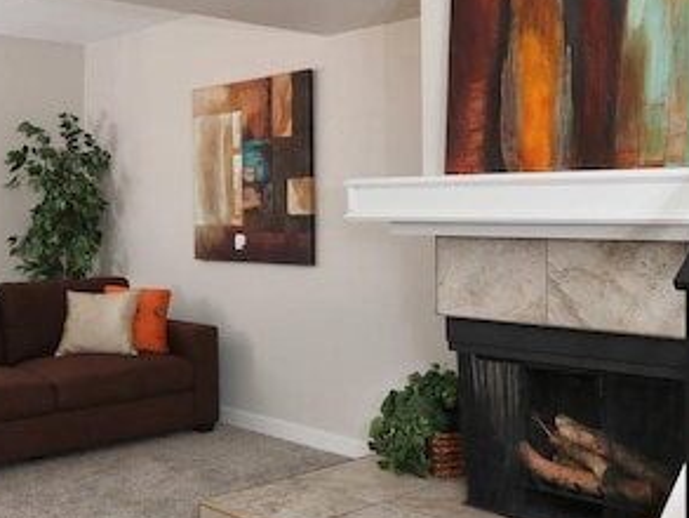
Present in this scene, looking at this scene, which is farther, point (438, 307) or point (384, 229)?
point (384, 229)

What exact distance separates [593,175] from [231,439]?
292 cm

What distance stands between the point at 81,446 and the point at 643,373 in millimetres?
2790

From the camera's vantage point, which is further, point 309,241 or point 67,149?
point 67,149

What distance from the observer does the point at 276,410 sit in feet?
16.4

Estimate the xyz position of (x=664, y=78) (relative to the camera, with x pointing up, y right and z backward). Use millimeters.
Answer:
(503, 889, -2643)

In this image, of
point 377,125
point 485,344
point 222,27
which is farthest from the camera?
point 222,27

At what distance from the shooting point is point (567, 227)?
8.91ft

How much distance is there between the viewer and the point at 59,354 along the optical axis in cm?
499

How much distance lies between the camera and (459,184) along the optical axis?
9.60 feet

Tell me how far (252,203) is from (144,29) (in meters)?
1.47

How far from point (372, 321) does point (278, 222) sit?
2.57 ft

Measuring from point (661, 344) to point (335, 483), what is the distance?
1.38 metres

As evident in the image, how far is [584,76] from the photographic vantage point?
2.82m

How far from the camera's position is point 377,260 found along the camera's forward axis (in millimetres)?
4393

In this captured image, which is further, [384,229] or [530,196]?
[384,229]

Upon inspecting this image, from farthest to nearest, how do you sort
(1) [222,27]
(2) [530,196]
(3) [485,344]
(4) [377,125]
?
1. (1) [222,27]
2. (4) [377,125]
3. (3) [485,344]
4. (2) [530,196]

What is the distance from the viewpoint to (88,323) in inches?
197

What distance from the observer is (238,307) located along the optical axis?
519 centimetres

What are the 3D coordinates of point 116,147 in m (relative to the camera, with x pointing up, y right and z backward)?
(0.72, -1.46, -5.95)

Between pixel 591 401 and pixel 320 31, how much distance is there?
2105mm

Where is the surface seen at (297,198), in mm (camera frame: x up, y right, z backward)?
(305, -241, -4732)

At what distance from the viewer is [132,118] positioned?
5795 millimetres
